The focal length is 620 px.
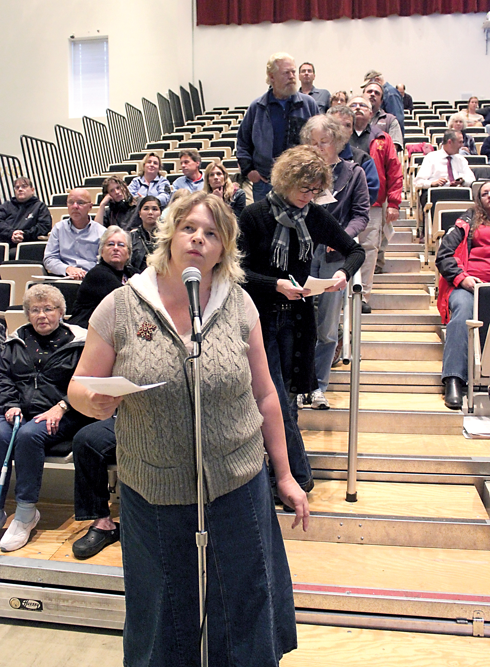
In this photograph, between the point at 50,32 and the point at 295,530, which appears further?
the point at 50,32

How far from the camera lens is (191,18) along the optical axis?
38.8 ft

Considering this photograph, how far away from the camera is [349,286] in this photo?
122 inches

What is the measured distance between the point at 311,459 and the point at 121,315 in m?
1.58

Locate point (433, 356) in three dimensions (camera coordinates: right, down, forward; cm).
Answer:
(103, 13, 339)

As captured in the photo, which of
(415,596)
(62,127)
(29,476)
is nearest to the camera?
(415,596)

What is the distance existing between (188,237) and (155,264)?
0.30 ft

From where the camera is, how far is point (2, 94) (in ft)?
29.3

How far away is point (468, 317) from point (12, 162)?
24.6 feet

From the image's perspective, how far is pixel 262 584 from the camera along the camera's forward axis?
4.03ft

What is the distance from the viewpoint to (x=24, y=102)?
9.20 metres

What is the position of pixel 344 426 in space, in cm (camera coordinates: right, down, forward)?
(45, 42, 283)

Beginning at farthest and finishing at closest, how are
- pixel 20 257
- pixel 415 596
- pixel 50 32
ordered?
pixel 50 32
pixel 20 257
pixel 415 596

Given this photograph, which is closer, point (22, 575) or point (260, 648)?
point (260, 648)

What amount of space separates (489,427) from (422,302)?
135cm

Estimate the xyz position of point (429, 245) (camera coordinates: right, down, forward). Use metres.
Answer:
(1.35, -0.65, 4.58)

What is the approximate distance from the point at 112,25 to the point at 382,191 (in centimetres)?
746

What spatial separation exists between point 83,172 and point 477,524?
7.05 m

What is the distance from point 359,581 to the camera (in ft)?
6.58

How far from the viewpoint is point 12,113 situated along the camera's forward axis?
9.09 m

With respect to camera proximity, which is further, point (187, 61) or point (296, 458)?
point (187, 61)

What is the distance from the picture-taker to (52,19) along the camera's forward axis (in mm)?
9195

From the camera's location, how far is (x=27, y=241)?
5.14 m
